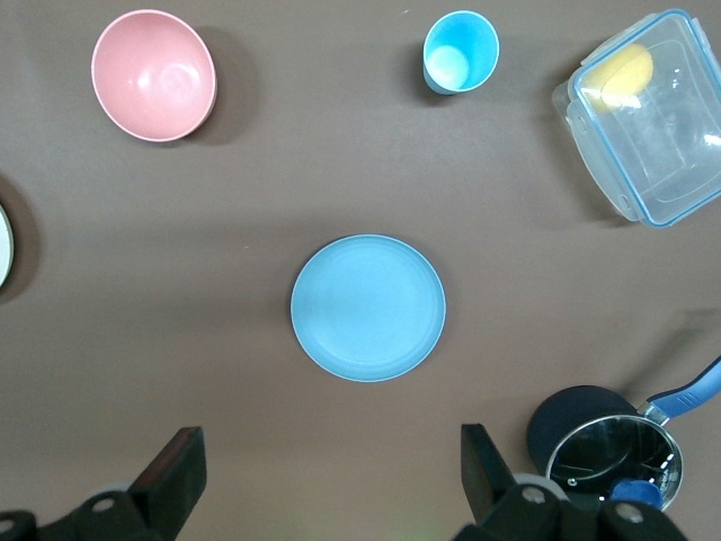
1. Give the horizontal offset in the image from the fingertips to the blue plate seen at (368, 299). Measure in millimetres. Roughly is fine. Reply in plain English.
22 millimeters right, approximately.
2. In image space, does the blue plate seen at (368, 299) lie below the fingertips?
No.
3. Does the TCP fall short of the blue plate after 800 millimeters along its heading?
no
